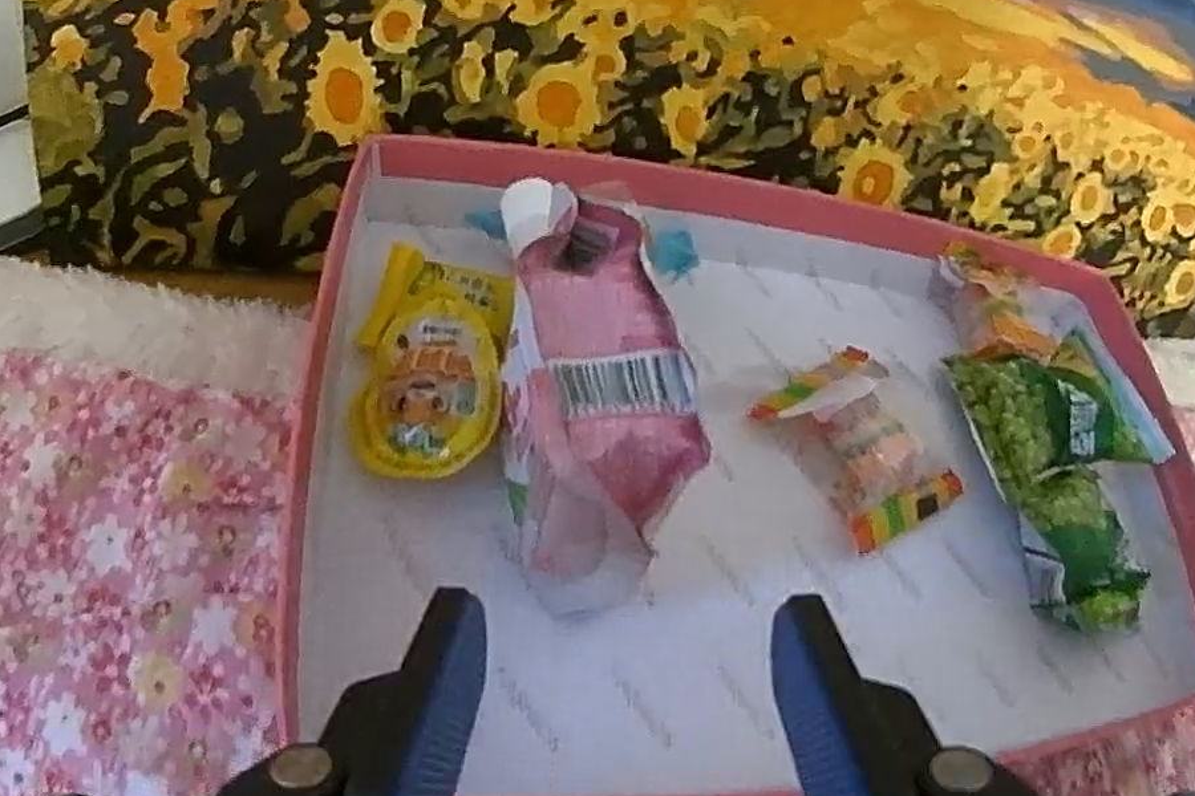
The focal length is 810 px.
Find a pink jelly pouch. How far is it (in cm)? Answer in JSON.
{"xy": [600, 410], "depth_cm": 13.9}
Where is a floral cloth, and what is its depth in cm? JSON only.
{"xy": [9, 577], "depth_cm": 14.8}
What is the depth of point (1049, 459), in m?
0.229
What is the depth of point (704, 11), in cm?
21.3
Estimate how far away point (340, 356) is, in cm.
20.1
